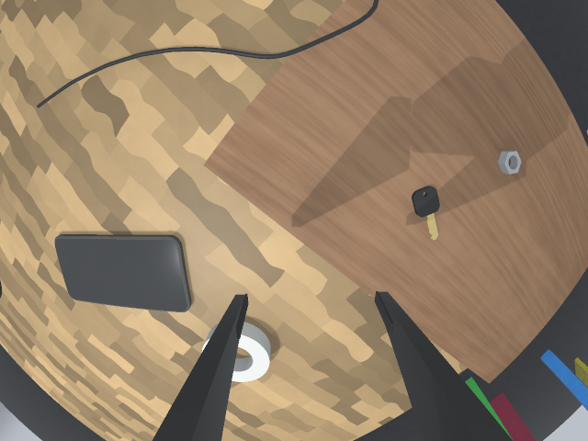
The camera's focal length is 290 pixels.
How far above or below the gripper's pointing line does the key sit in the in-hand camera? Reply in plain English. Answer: Roughly 0.039 m up.
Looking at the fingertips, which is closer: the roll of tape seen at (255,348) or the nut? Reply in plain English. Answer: The roll of tape is nearer.
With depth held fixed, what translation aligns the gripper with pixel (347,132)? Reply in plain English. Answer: 0.028 m to the right and 0.093 m up in the gripper's own frame.
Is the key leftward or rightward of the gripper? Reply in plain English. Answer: Right, judging by the image.
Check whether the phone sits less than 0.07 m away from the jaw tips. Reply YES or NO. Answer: NO
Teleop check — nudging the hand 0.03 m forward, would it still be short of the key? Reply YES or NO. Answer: YES
